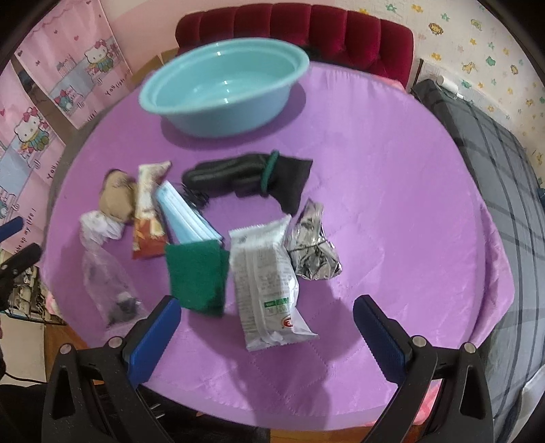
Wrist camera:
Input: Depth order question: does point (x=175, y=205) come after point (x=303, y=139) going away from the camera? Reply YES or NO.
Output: NO.
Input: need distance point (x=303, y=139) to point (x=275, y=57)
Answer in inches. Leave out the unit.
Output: 7.5
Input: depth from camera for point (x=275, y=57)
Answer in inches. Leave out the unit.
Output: 11.0
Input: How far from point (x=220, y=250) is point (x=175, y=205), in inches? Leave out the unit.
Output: 2.7
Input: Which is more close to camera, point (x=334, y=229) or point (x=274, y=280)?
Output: point (x=274, y=280)
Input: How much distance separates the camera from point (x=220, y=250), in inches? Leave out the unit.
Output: 8.4
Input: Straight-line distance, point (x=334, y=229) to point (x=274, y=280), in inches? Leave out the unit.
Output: 3.7
